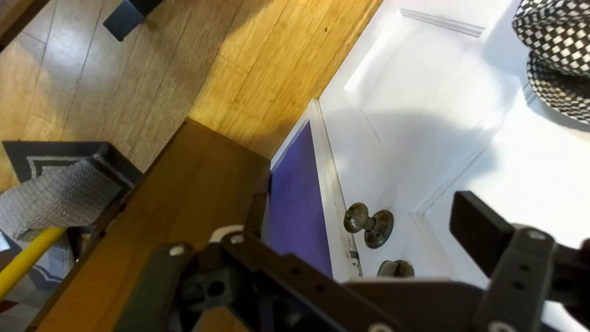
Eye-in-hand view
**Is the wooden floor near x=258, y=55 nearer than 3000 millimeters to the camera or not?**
Yep.

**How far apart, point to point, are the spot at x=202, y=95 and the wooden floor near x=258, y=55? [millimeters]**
Approx. 297 millimeters.

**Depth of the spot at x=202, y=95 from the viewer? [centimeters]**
Approx. 143.1 centimeters.

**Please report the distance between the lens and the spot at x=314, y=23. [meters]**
Approx. 1.295 meters.

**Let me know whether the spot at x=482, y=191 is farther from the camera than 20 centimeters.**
Yep.

